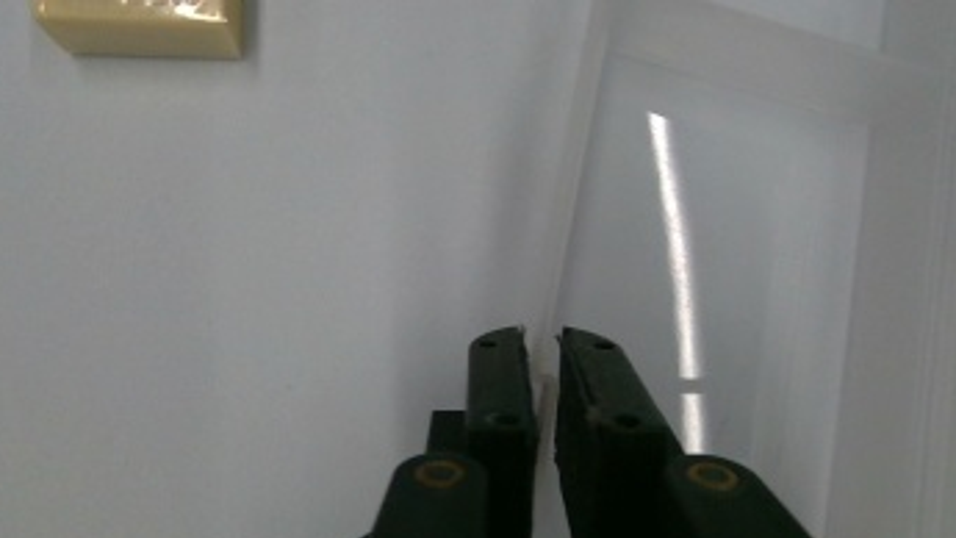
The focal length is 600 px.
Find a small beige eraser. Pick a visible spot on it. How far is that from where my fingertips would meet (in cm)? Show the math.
Where the fingertips would meet: at (526, 367), depth ≈ 11.2 cm
Small beige eraser: at (151, 29), depth ≈ 10.9 cm
Forward = object depth − fingertip depth = 10.9 − 11.2 = -0.3 cm
Right of the fingertips ≈ -6.9 cm
Down from the fingertips ≈ -6.2 cm
Total distance = √(forward² + right² + down²) = √((-0.3)² + (-6.9)² + (-6.2)²) = 9.3 cm
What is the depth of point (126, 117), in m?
0.116
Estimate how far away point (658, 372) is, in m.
0.122
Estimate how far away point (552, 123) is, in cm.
12.6
